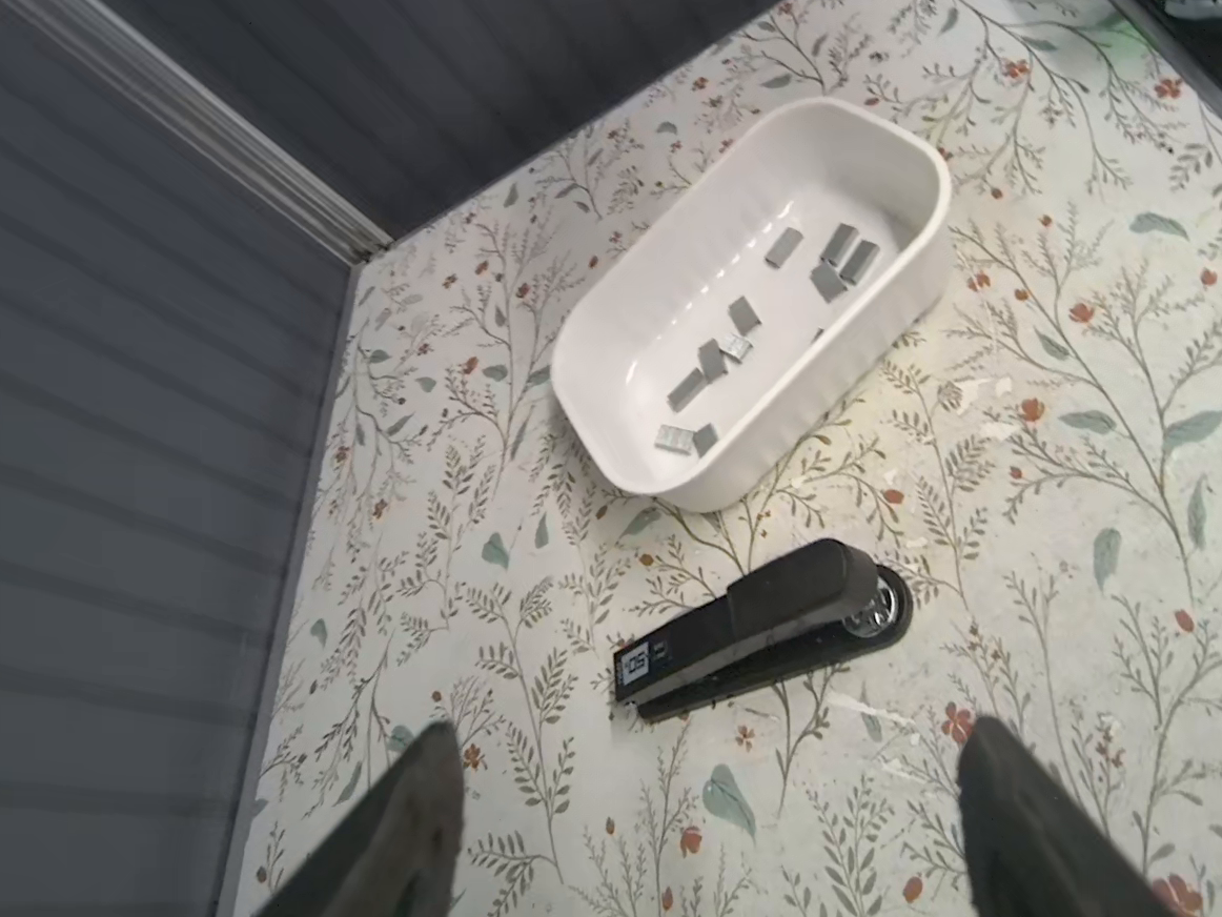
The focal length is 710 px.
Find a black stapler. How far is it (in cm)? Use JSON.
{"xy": [822, 606], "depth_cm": 30.0}
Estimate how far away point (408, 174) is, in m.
0.796
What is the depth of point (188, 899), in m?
0.469
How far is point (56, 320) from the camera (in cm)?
52.7
